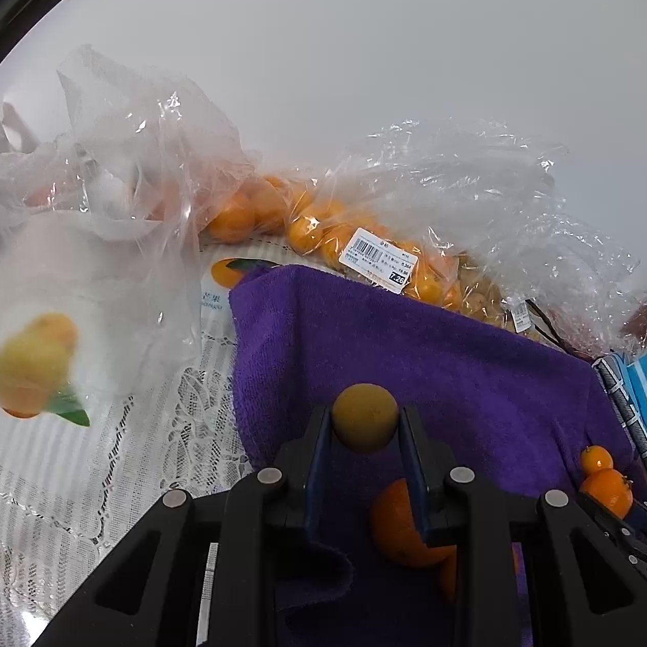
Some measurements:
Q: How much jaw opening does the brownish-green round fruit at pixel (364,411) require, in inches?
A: Just about 1.0 inches.
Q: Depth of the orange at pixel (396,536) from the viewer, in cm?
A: I'd say 10.2 centimeters.
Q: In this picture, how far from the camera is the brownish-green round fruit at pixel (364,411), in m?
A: 0.112 meters.
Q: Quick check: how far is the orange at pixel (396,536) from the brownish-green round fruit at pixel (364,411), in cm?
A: 5.2 centimeters or so.
